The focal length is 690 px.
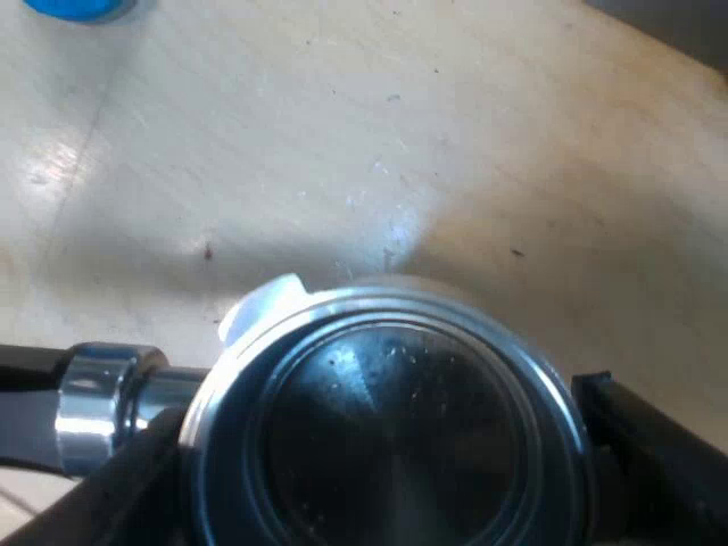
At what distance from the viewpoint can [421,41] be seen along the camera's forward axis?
211 mm

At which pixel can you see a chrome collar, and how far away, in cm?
(97, 404), 11.8 cm

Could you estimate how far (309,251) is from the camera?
0.227 metres

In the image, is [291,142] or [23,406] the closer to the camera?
[23,406]

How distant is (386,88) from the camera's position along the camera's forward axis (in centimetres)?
21.4

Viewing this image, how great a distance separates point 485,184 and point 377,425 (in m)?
0.124

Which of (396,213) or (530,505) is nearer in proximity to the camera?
(530,505)

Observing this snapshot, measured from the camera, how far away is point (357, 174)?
220 mm

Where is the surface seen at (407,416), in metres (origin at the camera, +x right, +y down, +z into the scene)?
(0.005, 0.020, 0.106)

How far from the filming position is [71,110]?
0.234 meters

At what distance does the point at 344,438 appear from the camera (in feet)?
0.346

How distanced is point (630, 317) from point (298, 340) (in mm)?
144

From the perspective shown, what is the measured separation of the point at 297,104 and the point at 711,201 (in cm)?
12.7

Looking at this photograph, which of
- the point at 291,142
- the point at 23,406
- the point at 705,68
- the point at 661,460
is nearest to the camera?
the point at 661,460

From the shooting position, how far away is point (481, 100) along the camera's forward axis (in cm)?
21.0

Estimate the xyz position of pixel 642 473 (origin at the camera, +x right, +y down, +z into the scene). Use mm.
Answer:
(35, 25, 92)

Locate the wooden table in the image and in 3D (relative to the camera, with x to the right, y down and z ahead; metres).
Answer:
[341,148], at (-0.010, -0.043, 0.220)

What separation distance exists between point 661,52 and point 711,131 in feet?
0.087

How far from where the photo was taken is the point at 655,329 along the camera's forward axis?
0.693 feet
